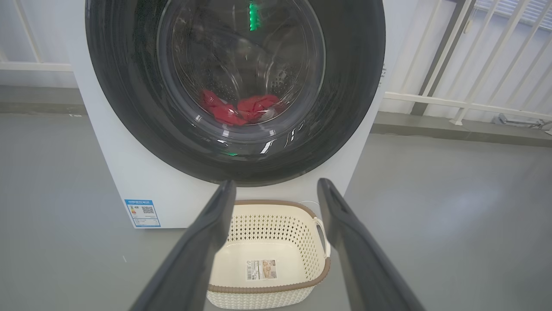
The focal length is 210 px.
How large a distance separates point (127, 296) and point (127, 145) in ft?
1.066

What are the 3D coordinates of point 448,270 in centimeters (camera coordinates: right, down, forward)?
(55.9, 33.8, 66.0)

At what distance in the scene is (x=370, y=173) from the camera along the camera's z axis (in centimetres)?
104.9

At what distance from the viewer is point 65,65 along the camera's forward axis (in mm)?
923

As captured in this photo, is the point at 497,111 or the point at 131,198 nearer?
the point at 131,198

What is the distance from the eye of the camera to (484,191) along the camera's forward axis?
1.073m

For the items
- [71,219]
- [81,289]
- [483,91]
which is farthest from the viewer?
[483,91]

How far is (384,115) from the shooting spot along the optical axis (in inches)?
56.01

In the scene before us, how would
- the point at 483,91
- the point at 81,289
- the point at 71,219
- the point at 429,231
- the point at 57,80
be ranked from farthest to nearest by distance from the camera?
the point at 483,91 → the point at 57,80 → the point at 429,231 → the point at 71,219 → the point at 81,289

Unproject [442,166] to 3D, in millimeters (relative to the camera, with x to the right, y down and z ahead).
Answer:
(986, 3, 1228)

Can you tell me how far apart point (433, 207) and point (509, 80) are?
119.0cm

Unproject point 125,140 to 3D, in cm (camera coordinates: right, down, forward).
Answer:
(-31.2, -5.3, 42.2)

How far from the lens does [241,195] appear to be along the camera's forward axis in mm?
550

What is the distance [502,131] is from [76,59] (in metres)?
2.257

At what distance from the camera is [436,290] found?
1.949 ft

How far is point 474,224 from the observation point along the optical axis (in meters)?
0.871

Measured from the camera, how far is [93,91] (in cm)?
36.1

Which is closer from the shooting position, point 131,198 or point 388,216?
point 131,198

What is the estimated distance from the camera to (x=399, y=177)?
3.496 ft

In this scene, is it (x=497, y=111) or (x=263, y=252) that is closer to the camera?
(x=263, y=252)

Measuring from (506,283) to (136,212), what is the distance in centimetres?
116.2

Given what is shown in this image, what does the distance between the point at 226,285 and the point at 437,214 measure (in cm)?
90.2

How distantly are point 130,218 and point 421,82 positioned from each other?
1659 millimetres
